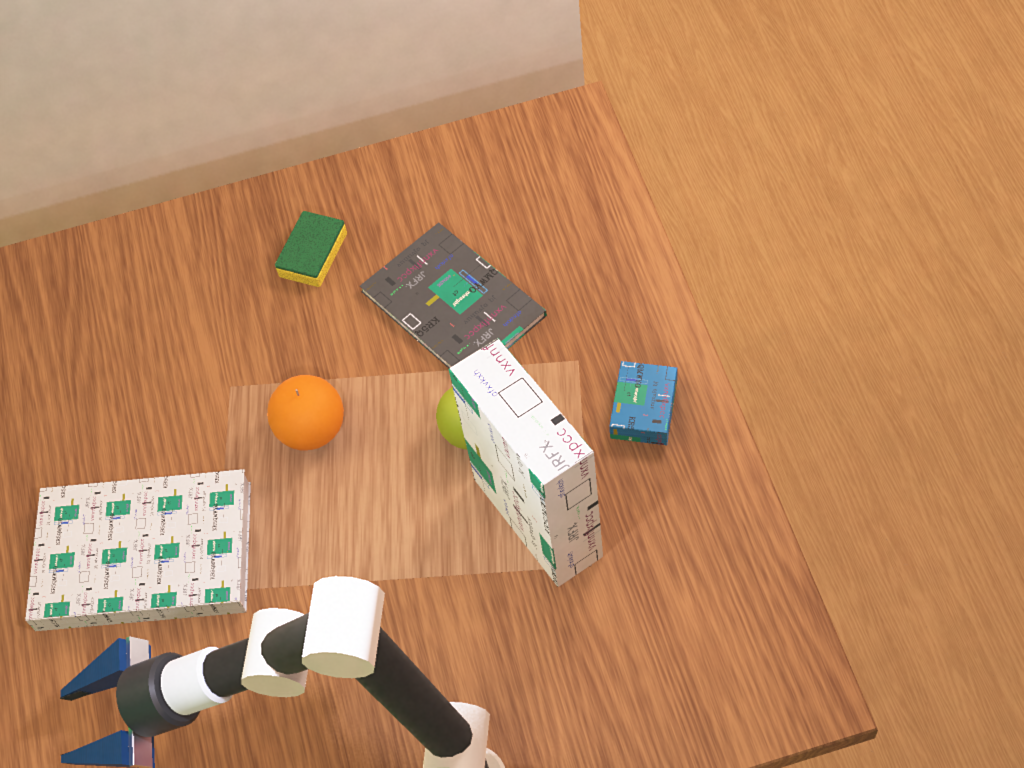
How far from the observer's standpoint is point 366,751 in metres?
1.555

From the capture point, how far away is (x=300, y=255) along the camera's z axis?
184.9 cm

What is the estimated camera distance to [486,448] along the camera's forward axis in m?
1.554

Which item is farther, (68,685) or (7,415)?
(7,415)

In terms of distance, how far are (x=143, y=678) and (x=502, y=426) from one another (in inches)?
15.62

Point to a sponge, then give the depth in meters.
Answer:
(311, 248), 1.853 meters

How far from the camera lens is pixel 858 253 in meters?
2.825

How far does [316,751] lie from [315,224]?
64.3cm

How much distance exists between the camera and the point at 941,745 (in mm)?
2351

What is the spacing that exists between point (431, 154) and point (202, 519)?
0.562 meters

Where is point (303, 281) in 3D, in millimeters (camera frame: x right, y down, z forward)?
(-249, -122, 1853)

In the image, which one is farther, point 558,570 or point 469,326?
point 469,326

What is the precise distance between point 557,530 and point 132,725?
0.437 m

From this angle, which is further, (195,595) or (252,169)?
(252,169)

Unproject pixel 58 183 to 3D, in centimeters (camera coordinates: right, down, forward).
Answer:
(-59.8, -26.4, 204.8)

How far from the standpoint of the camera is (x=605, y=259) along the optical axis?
1.839 m

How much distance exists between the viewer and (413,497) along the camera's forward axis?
1.698 metres

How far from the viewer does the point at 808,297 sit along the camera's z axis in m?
2.785
